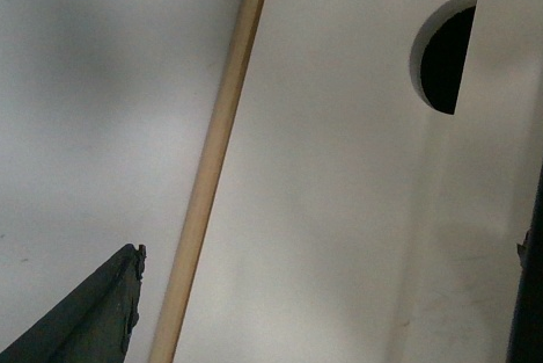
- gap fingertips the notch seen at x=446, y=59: 84 millimeters.
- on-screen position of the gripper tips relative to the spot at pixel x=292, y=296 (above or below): Above.
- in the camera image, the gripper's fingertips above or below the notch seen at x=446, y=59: Below.
